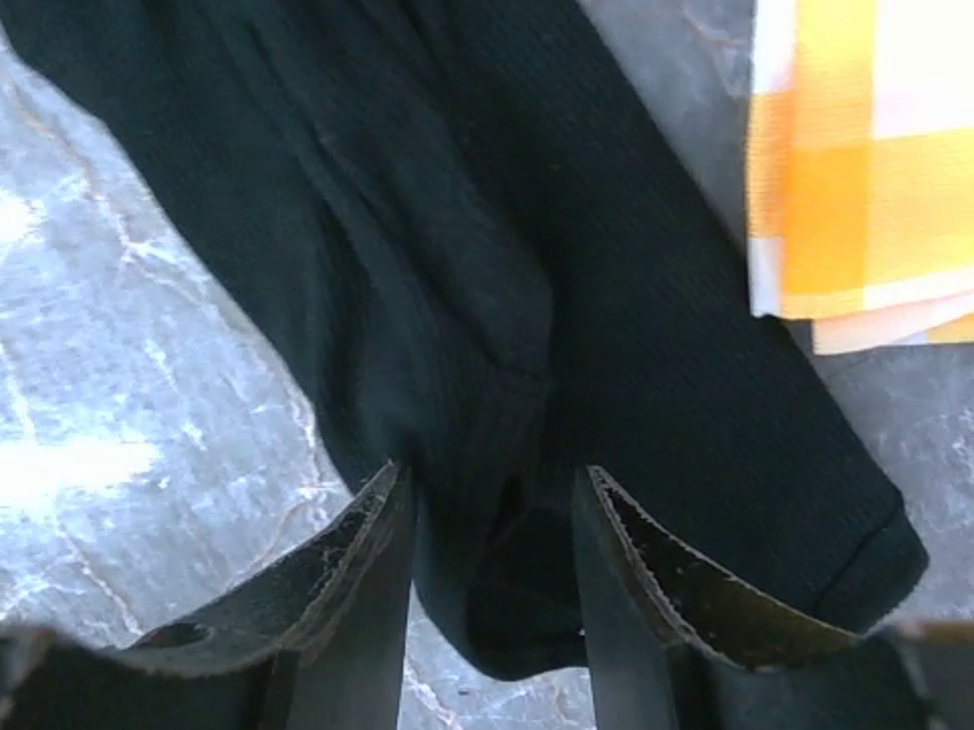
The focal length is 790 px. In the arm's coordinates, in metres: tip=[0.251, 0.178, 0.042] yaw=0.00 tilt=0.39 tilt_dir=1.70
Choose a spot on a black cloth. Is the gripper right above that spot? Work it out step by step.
Black cloth: at (357, 85)
Going straight down, the gripper lands at: (494, 481)
Gap right in the image ≈ -0.023 m
Gap up in the image ≈ 0.069 m
Image right, in the arm's axes = (cos(yaw), sin(yaw)) = (cos(0.00), sin(0.00)) = (1.000, 0.000)
Image up, in the arm's axes = (-sin(yaw), cos(yaw)) = (0.000, 1.000)
Move = gap right × image right + gap up × image up = -0.023 × (1.000, 0.000) + 0.069 × (0.000, 1.000) = (-0.023, 0.069) m
Goal = tip + move = (0.251, 0.178) + (-0.023, 0.069) = (0.228, 0.247) m
Length of the move = √((-0.023)² + 0.069²) = 0.073 m
Lined up (within 0.02 m)? 0.073 ≥ 0.02, so no
